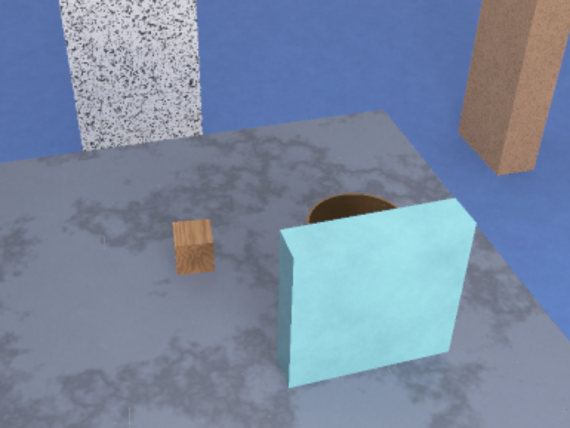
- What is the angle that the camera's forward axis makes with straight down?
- 52 deg
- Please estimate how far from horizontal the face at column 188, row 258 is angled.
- 90 deg
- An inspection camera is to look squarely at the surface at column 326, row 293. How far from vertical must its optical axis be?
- 90 deg
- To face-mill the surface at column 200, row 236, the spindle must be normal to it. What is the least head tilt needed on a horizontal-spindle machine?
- 89 deg
